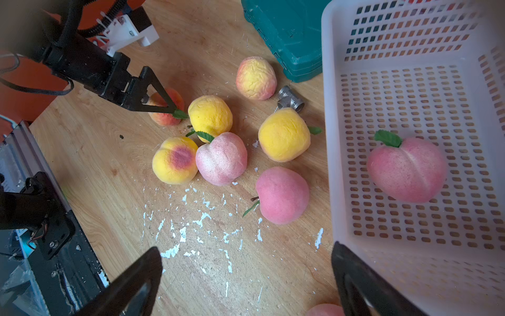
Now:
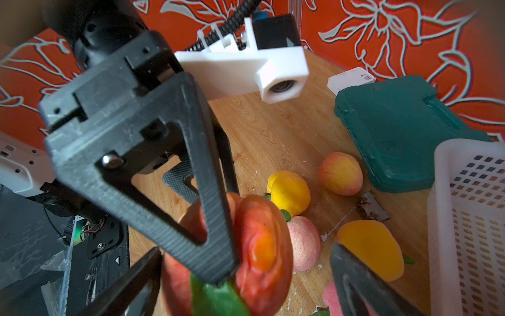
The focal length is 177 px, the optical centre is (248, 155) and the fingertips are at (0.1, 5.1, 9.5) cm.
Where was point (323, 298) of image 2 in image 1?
[258, 191]
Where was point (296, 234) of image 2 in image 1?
[216, 149]
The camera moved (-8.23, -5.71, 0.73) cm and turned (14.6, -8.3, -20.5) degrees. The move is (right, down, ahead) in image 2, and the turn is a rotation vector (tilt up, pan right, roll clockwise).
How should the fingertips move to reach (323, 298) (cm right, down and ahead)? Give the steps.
Same point in image 1: (258, 191)
Lens distortion: small
With the camera's turn undone = (258, 191) rotated by (-14.6, 8.3, 20.5) degrees = (262, 248)
Disparity in x = 262 - 323 = -61 px
Pixels from centre = 262 - 248 = 14 px
Depth = (focal length × move right - pixels from centre × move ahead) / disparity = (177 × (-8.23) - 14 × 0.73) / (-61) = (-1456.71 - 10.22) / (-61) = -1466.93 / (-61) = 24.0 cm
Right of the camera ≈ 10.2 cm
Down from the camera ≈ 18.1 cm
From the fingertips = (right, down, depth) - fingertips = (10.2, 18.1, 24.0) - (0.1, 5.1, 9.5) = (10.1, 13.0, 14.5) cm
Between the fingers? no
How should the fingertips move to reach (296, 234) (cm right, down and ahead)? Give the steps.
Same point in image 1: (216, 149)
Lens distortion: small
With the camera's turn undone = (216, 149) rotated by (-14.6, 8.3, 20.5) degrees = (237, 187)
Disparity in x = 237 - 296 = -59 px
Pixels from centre = 237 - 248 = -11 px
Depth = (focal length × move right - pixels from centre × move ahead) / disparity = (177 × (-8.23) - (-11) × 0.73) / (-59) = (-1456.71 - (-8.03)) / (-59) = -1448.68 / (-59) = 24.6 cm
Right of the camera ≈ 6.7 cm
Down from the camera ≈ 10.2 cm
From the fingertips = (right, down, depth) - fingertips = (6.7, 10.2, 24.6) - (0.1, 5.1, 9.5) = (6.6, 5.1, 15.1) cm
Between the fingers? no
